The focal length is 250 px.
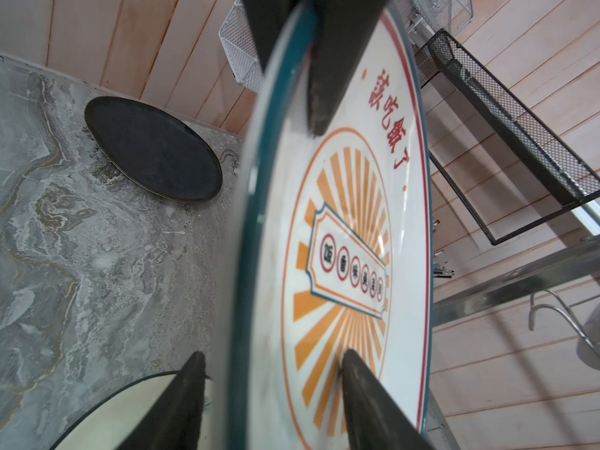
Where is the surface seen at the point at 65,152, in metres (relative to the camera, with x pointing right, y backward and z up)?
(-0.275, -0.265, 0.080)

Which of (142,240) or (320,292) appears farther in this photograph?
(142,240)

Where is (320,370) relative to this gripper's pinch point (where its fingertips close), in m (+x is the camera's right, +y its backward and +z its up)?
(0.018, 0.009, 0.004)

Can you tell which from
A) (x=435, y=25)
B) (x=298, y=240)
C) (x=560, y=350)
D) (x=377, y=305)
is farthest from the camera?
(x=560, y=350)

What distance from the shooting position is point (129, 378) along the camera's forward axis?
0.694ft

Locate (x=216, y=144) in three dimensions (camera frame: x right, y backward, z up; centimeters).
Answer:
(-16.9, -48.3, 15.0)

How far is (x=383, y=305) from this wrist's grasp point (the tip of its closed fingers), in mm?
77

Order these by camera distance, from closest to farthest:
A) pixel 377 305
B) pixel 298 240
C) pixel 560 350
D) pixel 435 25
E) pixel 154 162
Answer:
pixel 298 240 < pixel 377 305 < pixel 154 162 < pixel 435 25 < pixel 560 350

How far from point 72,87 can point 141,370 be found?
1.194ft

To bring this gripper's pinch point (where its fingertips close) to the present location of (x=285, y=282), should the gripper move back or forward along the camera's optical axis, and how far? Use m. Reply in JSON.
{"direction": "back", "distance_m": 0.024}

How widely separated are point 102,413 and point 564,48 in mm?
808

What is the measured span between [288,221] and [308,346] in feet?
0.125

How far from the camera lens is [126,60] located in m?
0.395

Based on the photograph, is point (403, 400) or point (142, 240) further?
point (142, 240)

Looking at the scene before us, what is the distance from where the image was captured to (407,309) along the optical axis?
0.168m

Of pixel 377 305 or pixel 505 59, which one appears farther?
pixel 505 59

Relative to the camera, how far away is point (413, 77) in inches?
5.96

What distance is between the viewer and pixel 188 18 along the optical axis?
1.288 feet

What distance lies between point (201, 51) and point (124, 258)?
38.5 centimetres

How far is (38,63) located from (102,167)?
23.0 centimetres

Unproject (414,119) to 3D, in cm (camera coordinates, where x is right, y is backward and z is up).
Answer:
(6.9, -16.3, 6.1)

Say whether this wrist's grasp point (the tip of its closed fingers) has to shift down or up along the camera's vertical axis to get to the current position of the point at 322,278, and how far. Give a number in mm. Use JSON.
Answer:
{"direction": "up", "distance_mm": 31}

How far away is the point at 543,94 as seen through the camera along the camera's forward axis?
509 millimetres

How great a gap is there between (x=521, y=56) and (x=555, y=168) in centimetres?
25.3

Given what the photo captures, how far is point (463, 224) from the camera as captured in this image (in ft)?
1.887

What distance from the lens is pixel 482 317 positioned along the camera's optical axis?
555mm

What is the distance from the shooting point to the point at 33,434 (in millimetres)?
158
